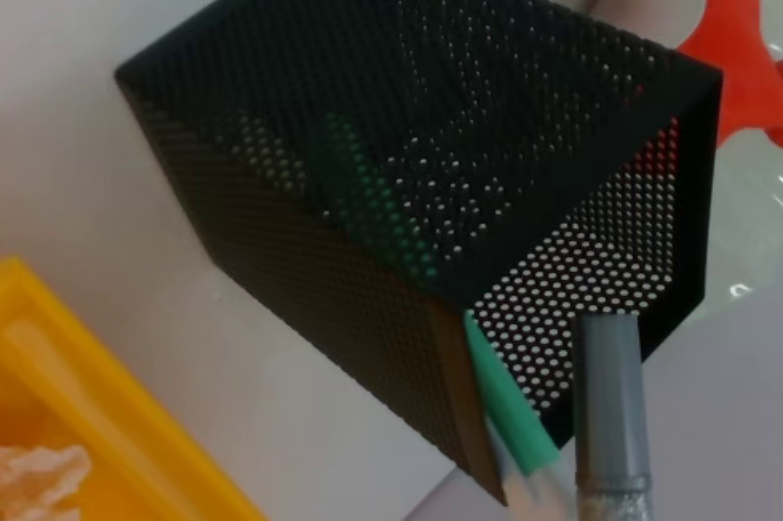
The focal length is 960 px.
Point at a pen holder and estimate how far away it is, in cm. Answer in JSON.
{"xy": [405, 146], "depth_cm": 18.3}
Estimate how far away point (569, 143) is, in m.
0.174
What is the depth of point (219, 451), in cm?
31.2
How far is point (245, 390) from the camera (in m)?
0.306
